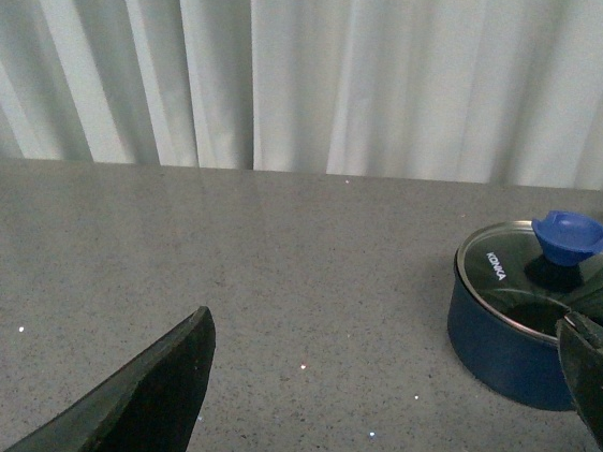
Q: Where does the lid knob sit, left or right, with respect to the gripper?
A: Right.
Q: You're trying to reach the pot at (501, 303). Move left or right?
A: Right.
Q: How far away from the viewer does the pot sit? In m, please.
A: Approximately 0.343 meters.
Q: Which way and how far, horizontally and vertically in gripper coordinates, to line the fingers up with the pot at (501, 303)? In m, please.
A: Right 0.119 meters / down 0.150 meters.
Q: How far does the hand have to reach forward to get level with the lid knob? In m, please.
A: Approximately 0.228 meters.
